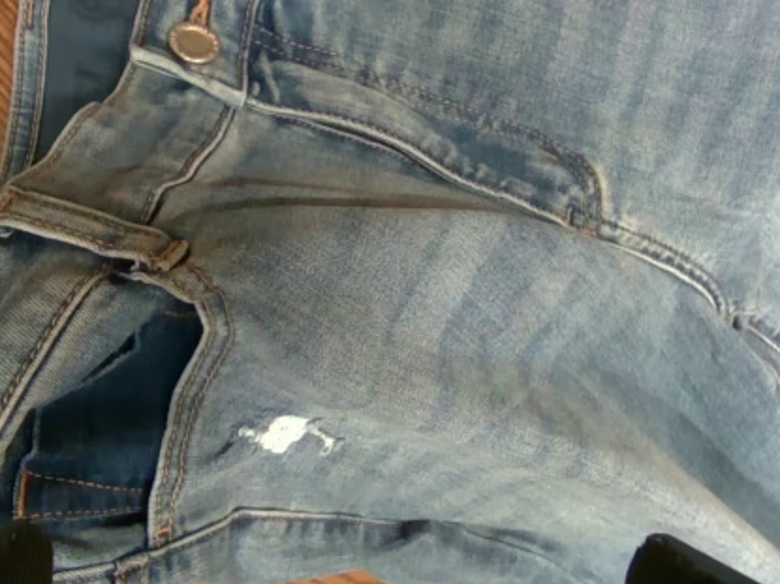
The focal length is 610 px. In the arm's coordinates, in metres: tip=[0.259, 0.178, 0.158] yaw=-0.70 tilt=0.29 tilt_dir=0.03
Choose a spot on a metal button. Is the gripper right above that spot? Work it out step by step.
Metal button: pixel (194, 40)
Where the gripper would land: (252, 317)
Offset right in the image ≈ -0.017 m
Offset up in the image ≈ 0.104 m
Image right, in the arm's axes = (cos(yaw), sin(yaw)) = (cos(-0.70), sin(-0.70)) = (0.765, -0.644)
Image up, in the arm's axes = (-sin(yaw), cos(yaw)) = (0.644, 0.765)
Move = offset right * image right + offset up * image up = -0.017 * (0.765, -0.644) + 0.104 * (0.644, 0.765) = (0.054, 0.091) m
Target = tip + move = (0.259, 0.178) + (0.054, 0.091) = (0.313, 0.269) m
Distance to move = sqrt(0.054^2 + 0.091^2) = 0.106 m
Lined up (within 0.02 m)? 0.106 >= 0.02, so no
